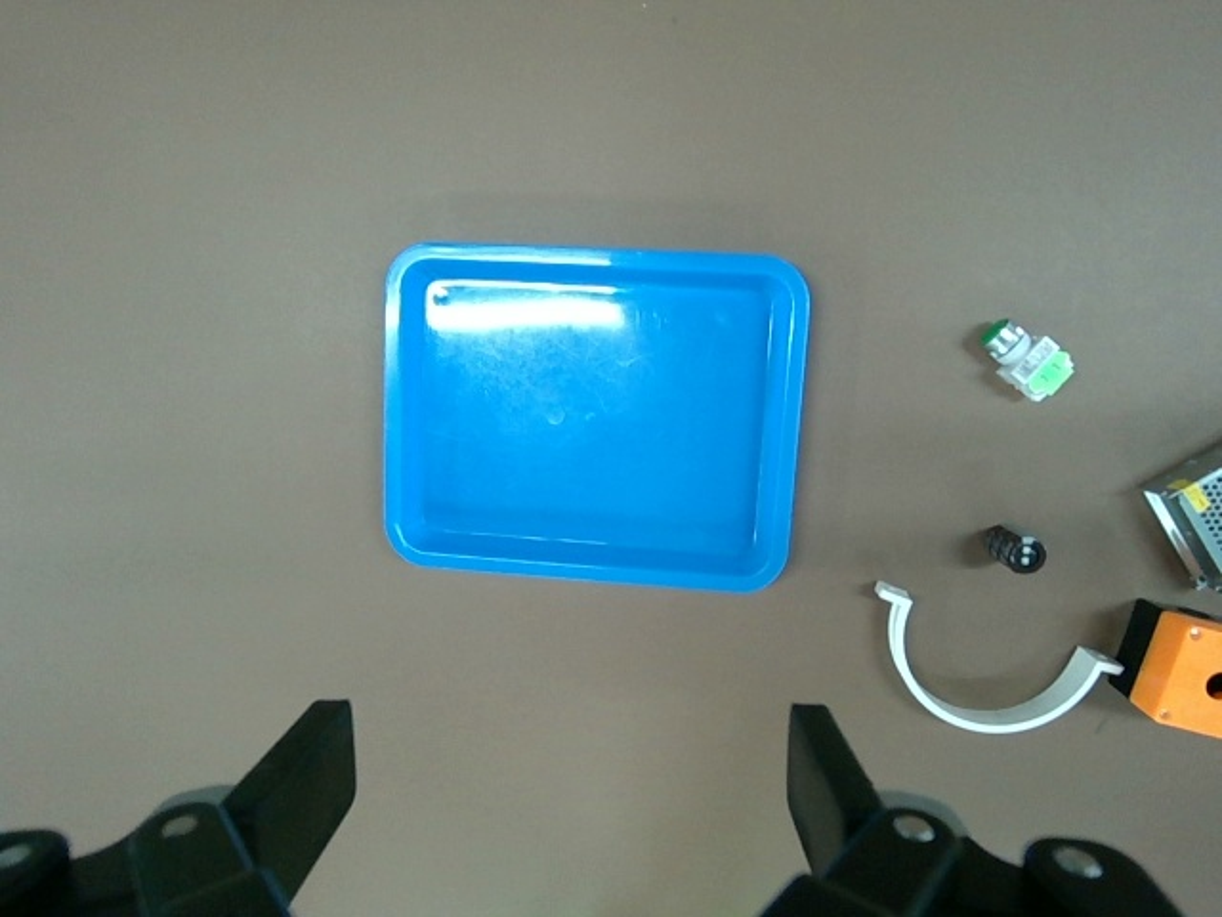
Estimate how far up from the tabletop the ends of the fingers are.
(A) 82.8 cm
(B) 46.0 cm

(B)

